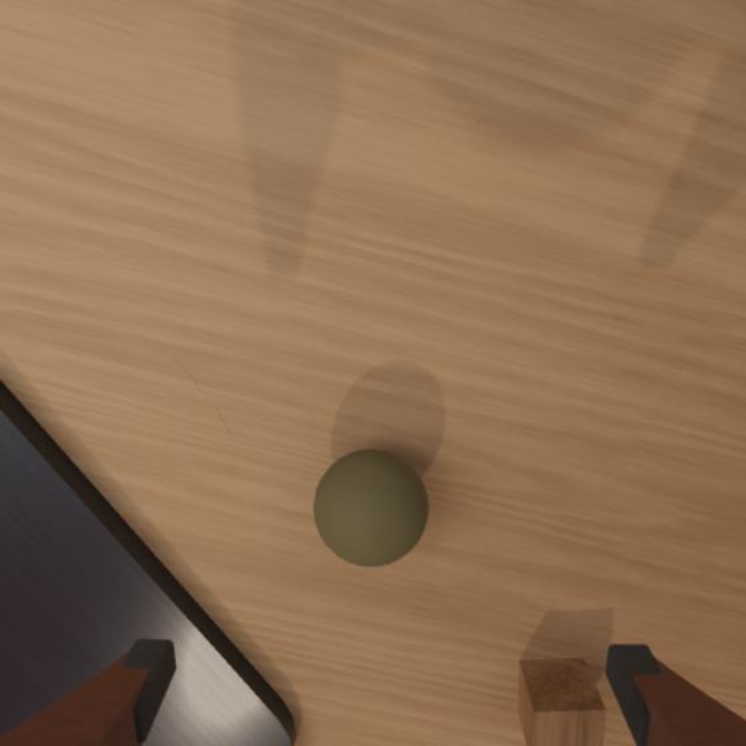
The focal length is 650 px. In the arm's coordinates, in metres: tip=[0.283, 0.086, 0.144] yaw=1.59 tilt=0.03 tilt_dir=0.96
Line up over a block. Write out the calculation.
Block: at (560, 704)
Going straight down, the gripper lands at: (385, 548)
Error right in the picture ≈ 0.063 m
Error up in the picture ≈ -0.075 m
Picture right, in the arm's axes = (cos(yaw), sin(yaw)) = (cos(1.59), sin(1.59)) = (-0.019, 1.000)
Picture up, in the arm's axes = (-sin(yaw), cos(yaw)) = (-1.000, -0.019)
Move = error right · picture right + error up · picture up = 0.063 · (-0.019, 1.000) + (-0.075) · (-1.000, -0.019) = (0.074, 0.064) m
Target = tip + move = (0.283, 0.086) + (0.074, 0.064) = (0.357, 0.150) m
Length of the move = √(0.074² + 0.064²) = 0.098 m
Lined up to begin with (within 0.02 m)? 0.098 ≥ 0.02, so no
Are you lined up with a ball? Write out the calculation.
Ball: at (371, 508)
Going straight down, the gripper lands at: (385, 548)
Error right in the picture ≈ -0.005 m
Error up in the picture ≈ 0.013 m
Picture right, in the arm's axes = (cos(yaw), sin(yaw)) = (cos(1.59), sin(1.59)) = (-0.019, 1.000)
Picture up, in the arm's axes = (-sin(yaw), cos(yaw)) = (-1.000, -0.019)
Move = error right · picture right + error up · picture up = -0.005 · (-0.019, 1.000) + 0.013 · (-1.000, -0.019) = (-0.013, -0.005) m
Target = tip + move = (0.283, 0.086) + (-0.013, -0.005) = (0.270, 0.081) m
Length of the move = √((-0.013)² + (-0.005)²) = 0.014 m
Lined up (within 0.02 m)? 0.014 < 0.02, so yes
